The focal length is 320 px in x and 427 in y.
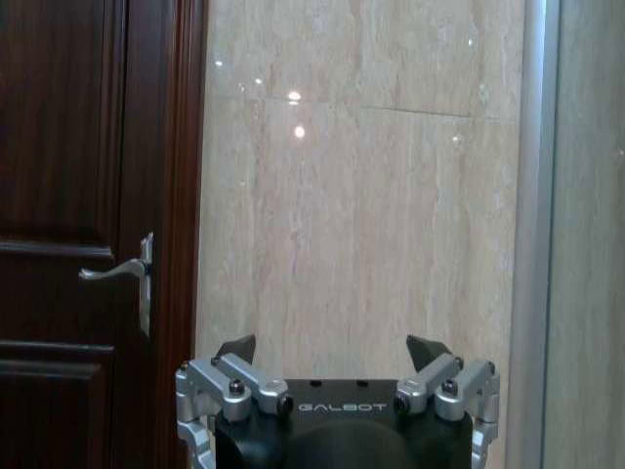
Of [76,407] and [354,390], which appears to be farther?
[76,407]

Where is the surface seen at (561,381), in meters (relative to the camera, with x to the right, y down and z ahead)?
(0.387, 0.171, 0.503)

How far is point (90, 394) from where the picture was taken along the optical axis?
1.930ft

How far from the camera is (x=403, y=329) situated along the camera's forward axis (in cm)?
50.1

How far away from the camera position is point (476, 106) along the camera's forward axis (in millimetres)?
502

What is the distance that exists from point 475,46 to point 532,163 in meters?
0.164

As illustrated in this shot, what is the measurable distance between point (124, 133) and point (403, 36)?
0.509 m

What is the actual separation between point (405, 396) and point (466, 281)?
1.377 ft

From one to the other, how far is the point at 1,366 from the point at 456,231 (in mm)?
829

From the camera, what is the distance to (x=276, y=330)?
49.7cm

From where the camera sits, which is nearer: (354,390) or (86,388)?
(354,390)

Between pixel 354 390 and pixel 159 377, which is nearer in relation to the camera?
pixel 354 390

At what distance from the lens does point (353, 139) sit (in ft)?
1.632

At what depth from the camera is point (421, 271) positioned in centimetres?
50.0

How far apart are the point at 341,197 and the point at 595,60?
419 millimetres

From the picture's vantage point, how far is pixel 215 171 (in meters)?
0.493

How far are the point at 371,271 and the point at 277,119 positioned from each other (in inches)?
9.05

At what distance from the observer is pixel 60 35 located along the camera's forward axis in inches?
22.97

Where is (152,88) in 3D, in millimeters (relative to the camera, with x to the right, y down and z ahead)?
(-304, -208, 586)

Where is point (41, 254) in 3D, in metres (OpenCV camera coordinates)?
(-0.511, 0.023, 0.585)

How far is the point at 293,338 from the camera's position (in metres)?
0.497
